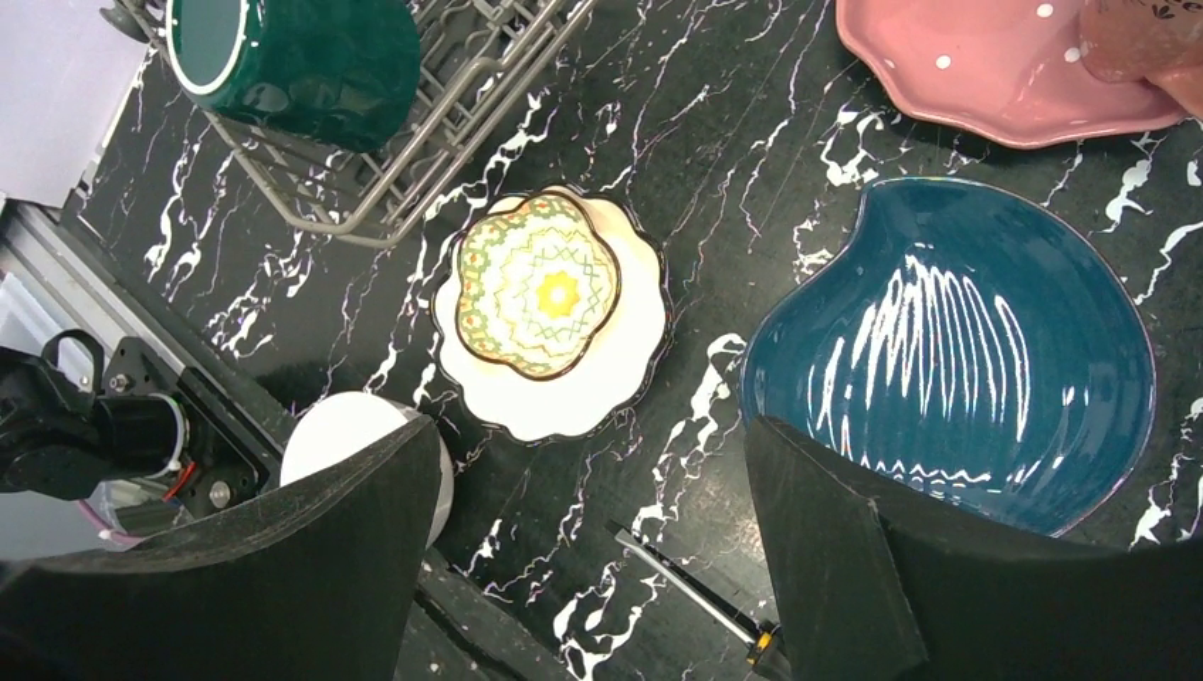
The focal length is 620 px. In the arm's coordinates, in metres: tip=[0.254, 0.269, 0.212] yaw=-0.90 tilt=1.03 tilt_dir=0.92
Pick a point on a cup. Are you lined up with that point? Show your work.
Cup: at (298, 67)
Going straight down, the gripper lands at: (723, 415)
Error right in the image ≈ -0.160 m
Error up in the image ≈ 0.159 m
Image right, in the arm's axes = (cos(yaw), sin(yaw)) = (cos(-0.90), sin(-0.90)) = (0.622, -0.783)
Image up, in the arm's axes = (-sin(yaw), cos(yaw)) = (0.783, 0.622)
Move = error right × image right + error up × image up = -0.160 × (0.622, -0.783) + 0.159 × (0.783, 0.622) = (0.025, 0.224) m
Goal = tip + move = (0.254, 0.269) + (0.025, 0.224) = (0.279, 0.493) m
Distance to move = √(0.025² + 0.224²) = 0.225 m
Lined up (within 0.02 m)? 0.225 ≥ 0.02, so no
